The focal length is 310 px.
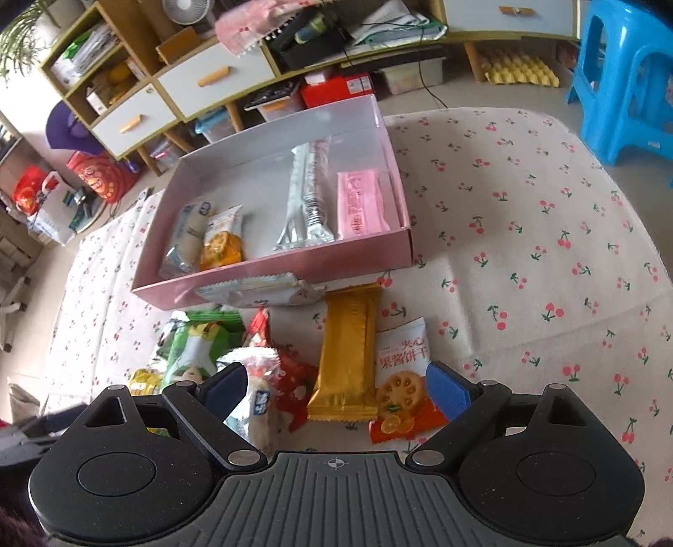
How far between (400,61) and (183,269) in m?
0.90

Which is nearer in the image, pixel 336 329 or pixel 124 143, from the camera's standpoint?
pixel 336 329

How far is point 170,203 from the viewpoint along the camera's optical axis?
0.31m

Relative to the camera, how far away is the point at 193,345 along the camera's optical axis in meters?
0.20

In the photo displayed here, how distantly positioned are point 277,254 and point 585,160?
1.012ft

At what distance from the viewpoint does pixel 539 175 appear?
233 millimetres

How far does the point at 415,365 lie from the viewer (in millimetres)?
186

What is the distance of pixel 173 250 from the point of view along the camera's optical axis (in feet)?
0.90

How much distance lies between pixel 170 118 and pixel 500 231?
112.5 cm

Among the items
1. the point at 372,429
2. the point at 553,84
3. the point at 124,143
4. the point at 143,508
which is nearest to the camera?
the point at 143,508

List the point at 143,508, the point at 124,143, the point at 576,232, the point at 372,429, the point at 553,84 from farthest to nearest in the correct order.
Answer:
1. the point at 124,143
2. the point at 553,84
3. the point at 576,232
4. the point at 372,429
5. the point at 143,508

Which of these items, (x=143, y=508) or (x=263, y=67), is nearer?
(x=143, y=508)

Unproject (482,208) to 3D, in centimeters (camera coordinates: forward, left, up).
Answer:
(23.4, -12.0, 6.8)

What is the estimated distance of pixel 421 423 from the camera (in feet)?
0.56

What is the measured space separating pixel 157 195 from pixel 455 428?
0.48 meters

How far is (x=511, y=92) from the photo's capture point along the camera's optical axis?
75.4 cm

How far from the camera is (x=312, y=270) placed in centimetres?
23.0

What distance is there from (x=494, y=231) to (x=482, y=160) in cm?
8.6

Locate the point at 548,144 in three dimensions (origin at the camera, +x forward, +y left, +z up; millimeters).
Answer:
(245, -217, 150)

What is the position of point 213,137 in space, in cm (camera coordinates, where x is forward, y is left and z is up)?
(101.9, 46.6, 57.6)

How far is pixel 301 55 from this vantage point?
728mm

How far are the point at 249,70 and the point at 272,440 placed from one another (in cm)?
99.8

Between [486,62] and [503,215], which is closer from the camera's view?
[503,215]
